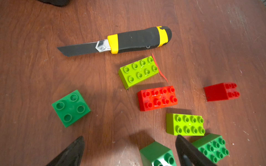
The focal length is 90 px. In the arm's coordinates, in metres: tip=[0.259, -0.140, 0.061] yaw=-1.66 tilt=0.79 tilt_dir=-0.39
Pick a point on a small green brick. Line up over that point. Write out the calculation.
Small green brick: pixel (158, 154)
Going straight down, the gripper lands at: (121, 130)
Error right in the picture ≈ 0.041 m
Error up in the picture ≈ -0.024 m
Picture right, in the arm's axes = (cos(yaw), sin(yaw)) = (cos(-1.66), sin(-1.66)) = (-0.089, -0.996)
Picture up, in the arm's axes = (-sin(yaw), cos(yaw)) = (0.996, -0.089)
Move = error right × picture right + error up × picture up = 0.041 × (-0.089, -0.996) + (-0.024) × (0.996, -0.089) = (-0.028, -0.039) m
New position = tip + move = (0.259, -0.140) + (-0.028, -0.039) = (0.231, -0.179) m
Distance to move = √((-0.028)² + (-0.039)²) = 0.048 m
Lined up before moving (within 0.02 m)? 0.048 ≥ 0.02, so no
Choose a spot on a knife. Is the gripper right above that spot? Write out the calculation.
Knife: pixel (129, 40)
Going straight down, the gripper lands at: (121, 130)
Error right in the picture ≈ 0.007 m
Error up in the picture ≈ 0.140 m
Picture right, in the arm's axes = (cos(yaw), sin(yaw)) = (cos(-1.66), sin(-1.66)) = (-0.089, -0.996)
Picture up, in the arm's axes = (-sin(yaw), cos(yaw)) = (0.996, -0.089)
Move = error right × picture right + error up × picture up = 0.007 × (-0.089, -0.996) + 0.140 × (0.996, -0.089) = (0.139, -0.019) m
New position = tip + move = (0.259, -0.140) + (0.139, -0.019) = (0.398, -0.159) m
Distance to move = √(0.139² + (-0.019)²) = 0.140 m
Lined up (within 0.02 m)? 0.140 ≥ 0.02, so no
